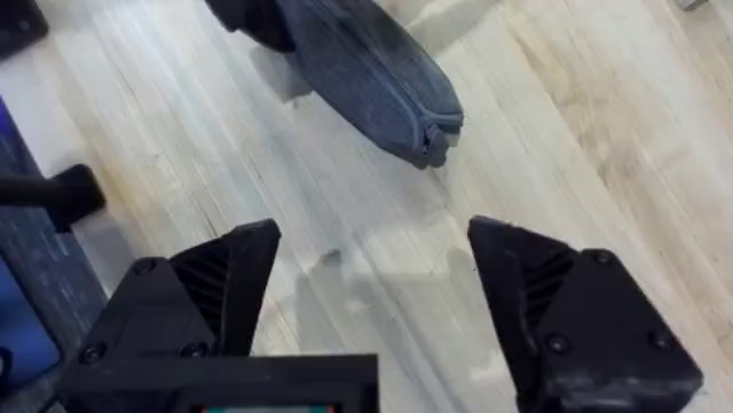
### Please give distance of the bag near [361, 69] from the surface at [257, 85].
[A] 53.9 cm [B] 12.9 cm [C] 26.3 cm [D] 110.3 cm
B

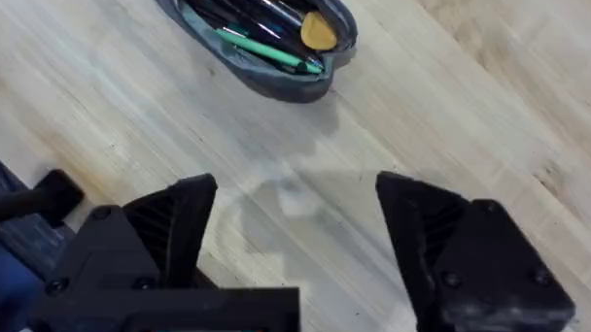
### Please give distance of the green pen near [271, 54] from the bag near [261, 84].
[A] 7.4 cm [B] 4.4 cm [C] 2.6 cm [D] 12.6 cm
B

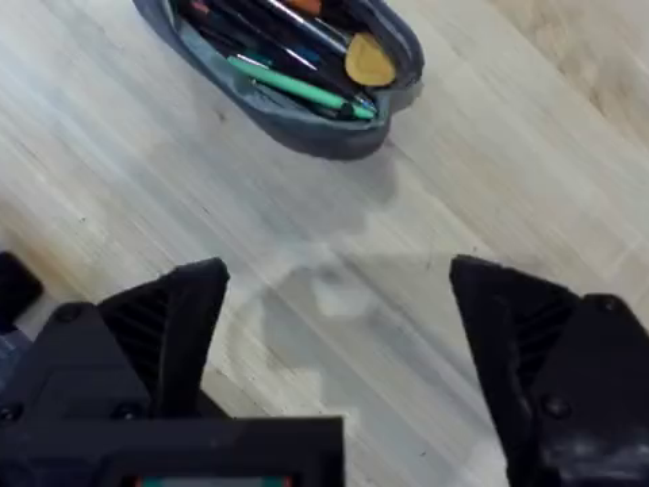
### Please give distance of the open bag near [290, 81] from the surface at [131, 135].
[A] 13.8 cm [B] 21.4 cm [C] 51.6 cm [D] 33.2 cm
A

